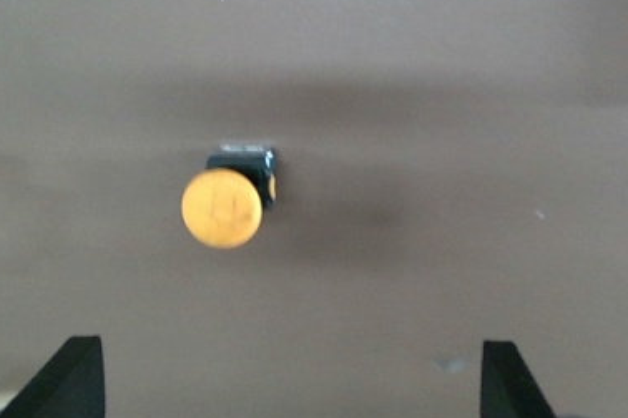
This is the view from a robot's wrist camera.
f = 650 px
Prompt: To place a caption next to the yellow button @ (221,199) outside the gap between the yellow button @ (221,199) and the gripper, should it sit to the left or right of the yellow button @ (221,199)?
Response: left

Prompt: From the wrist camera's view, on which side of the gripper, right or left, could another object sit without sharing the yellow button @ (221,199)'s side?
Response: right

